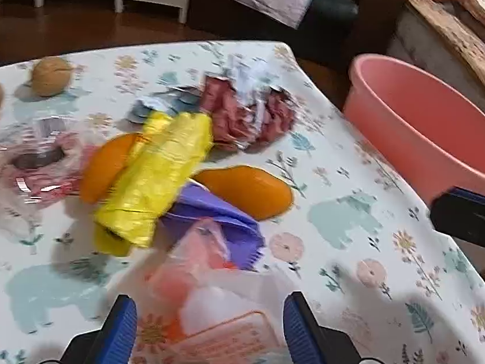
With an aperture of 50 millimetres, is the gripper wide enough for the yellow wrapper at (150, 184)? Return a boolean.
true
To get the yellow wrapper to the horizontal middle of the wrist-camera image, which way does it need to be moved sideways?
right
